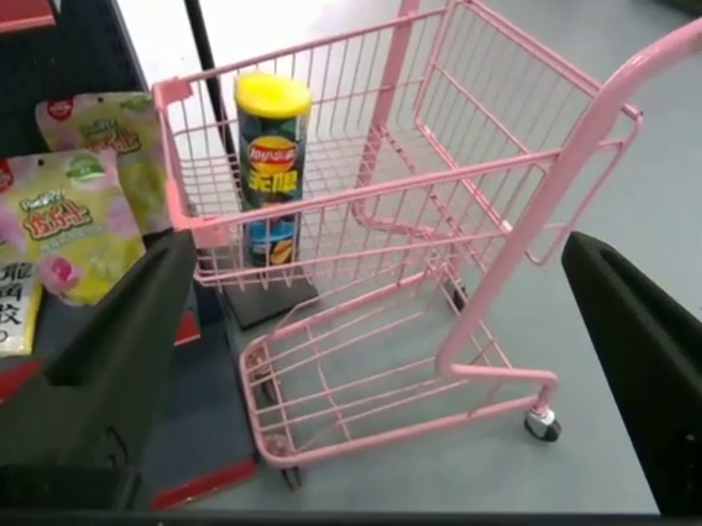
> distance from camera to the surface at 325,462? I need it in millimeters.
The camera is 1030 mm from the surface at 325,462.
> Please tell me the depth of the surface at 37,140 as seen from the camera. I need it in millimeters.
The camera is 688 mm from the surface at 37,140.
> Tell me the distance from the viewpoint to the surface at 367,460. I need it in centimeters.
Estimated at 103.6 cm.
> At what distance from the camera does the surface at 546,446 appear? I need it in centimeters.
Somewhere near 107.0 cm.
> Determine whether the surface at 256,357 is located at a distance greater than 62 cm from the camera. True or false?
true
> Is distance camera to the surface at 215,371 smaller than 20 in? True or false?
false
